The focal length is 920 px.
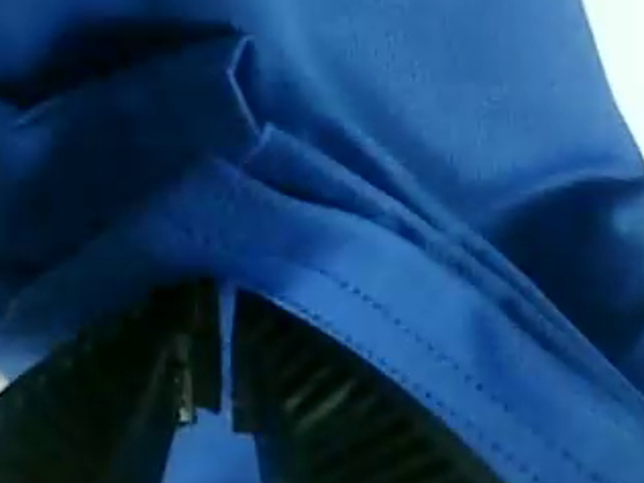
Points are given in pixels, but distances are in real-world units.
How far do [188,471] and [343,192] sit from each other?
49mm

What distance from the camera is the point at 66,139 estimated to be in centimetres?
12.8

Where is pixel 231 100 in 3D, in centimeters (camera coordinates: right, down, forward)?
(-1.3, -2.0, 12.9)

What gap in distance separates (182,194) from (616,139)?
0.084 meters

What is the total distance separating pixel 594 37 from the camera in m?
0.169

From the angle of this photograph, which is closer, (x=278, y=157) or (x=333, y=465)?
(x=333, y=465)

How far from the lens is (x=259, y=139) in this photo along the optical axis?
0.437 feet

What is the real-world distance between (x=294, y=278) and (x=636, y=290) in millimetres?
64

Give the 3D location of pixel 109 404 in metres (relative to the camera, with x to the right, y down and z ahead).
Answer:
(-0.024, 0.019, 0.105)

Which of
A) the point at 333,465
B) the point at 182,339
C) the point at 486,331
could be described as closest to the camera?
the point at 333,465

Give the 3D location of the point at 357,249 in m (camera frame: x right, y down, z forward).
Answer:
(0.005, 0.001, 0.138)

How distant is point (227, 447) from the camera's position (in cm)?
14.1

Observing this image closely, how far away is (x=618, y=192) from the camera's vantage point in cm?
16.7

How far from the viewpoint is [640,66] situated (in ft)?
0.589

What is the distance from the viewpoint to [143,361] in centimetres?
11.4

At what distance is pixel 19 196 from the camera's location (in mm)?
128

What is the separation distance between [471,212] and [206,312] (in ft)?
0.175

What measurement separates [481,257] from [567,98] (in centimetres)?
3.4

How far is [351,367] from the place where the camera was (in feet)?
0.373

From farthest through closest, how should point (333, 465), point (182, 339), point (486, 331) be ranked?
point (486, 331) → point (182, 339) → point (333, 465)

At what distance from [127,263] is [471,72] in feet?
0.218

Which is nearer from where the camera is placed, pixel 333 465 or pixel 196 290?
pixel 333 465
